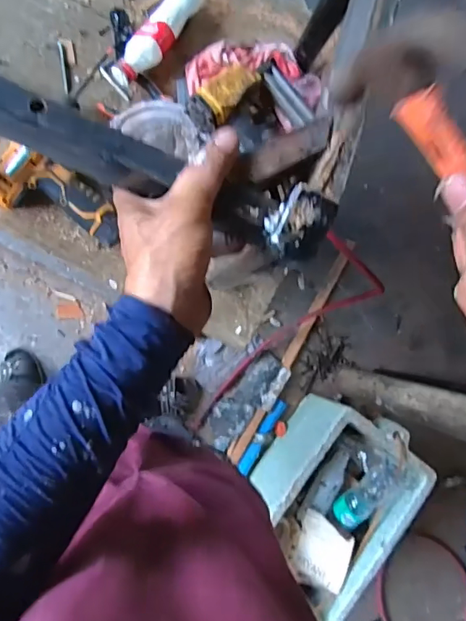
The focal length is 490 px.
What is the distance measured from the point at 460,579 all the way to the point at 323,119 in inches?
55.57

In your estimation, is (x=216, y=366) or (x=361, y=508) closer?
(x=361, y=508)

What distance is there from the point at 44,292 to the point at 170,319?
3.525 ft

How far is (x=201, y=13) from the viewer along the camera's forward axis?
74.4 cm

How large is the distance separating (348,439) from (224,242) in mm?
823

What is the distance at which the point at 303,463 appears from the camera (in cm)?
101.4

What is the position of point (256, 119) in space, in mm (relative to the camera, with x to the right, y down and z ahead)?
(34, -286, 716)

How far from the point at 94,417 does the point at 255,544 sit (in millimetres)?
239

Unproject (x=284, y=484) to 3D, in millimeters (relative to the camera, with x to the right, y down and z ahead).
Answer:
(102, 349, 1008)

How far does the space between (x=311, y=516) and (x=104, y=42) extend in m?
0.991

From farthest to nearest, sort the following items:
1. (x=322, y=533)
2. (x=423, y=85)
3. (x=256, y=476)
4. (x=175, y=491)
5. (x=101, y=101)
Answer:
(x=256, y=476)
(x=322, y=533)
(x=101, y=101)
(x=175, y=491)
(x=423, y=85)

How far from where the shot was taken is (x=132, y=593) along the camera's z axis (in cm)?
27.2

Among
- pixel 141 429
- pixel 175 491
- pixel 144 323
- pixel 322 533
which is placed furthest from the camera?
pixel 322 533

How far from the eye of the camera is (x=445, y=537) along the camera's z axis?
136.9 cm

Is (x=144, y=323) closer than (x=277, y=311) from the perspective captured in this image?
Yes

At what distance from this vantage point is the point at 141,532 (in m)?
0.351

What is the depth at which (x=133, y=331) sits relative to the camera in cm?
29.3

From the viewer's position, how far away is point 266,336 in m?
1.276

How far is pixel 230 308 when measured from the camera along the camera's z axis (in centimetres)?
75.7

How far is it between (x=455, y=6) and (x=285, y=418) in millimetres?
1316

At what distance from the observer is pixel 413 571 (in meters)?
1.340

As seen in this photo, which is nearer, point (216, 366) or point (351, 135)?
point (351, 135)

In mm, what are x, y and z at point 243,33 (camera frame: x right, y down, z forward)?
(16, -454, 776)
